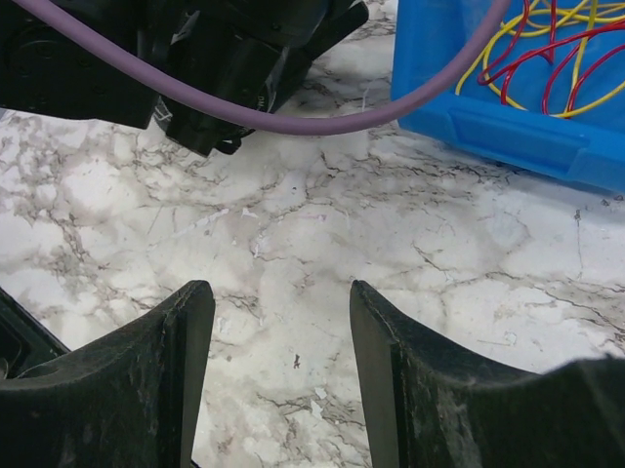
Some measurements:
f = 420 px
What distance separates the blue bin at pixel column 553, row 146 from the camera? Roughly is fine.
23 cm

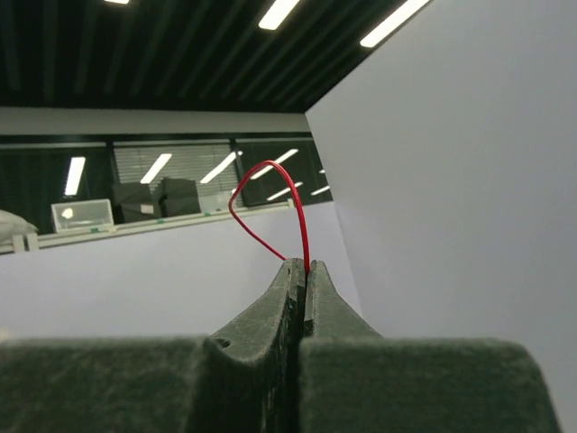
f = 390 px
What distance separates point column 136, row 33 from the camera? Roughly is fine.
209 cm

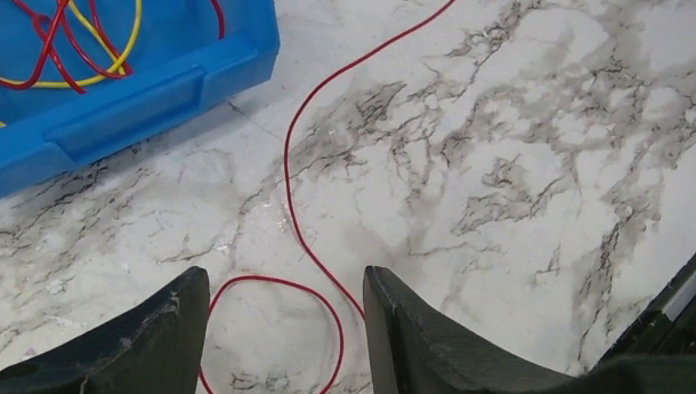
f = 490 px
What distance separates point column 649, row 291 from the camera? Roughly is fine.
33 cm

